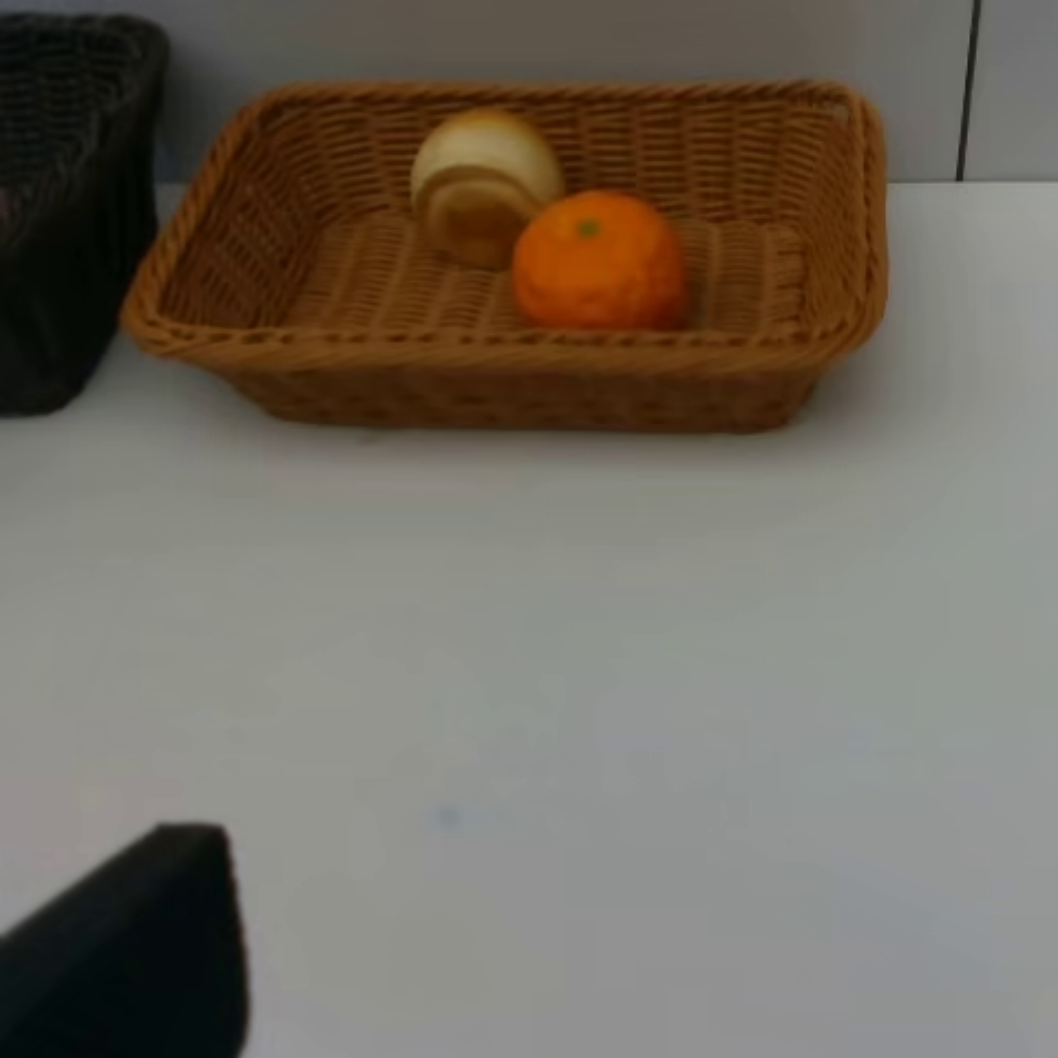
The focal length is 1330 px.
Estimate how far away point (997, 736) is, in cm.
43.6
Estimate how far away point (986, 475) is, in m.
0.521
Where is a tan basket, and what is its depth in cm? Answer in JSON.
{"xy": [511, 396], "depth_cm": 52.1}
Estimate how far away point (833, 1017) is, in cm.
37.5
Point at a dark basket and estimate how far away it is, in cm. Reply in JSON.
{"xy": [67, 221], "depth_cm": 52.7}
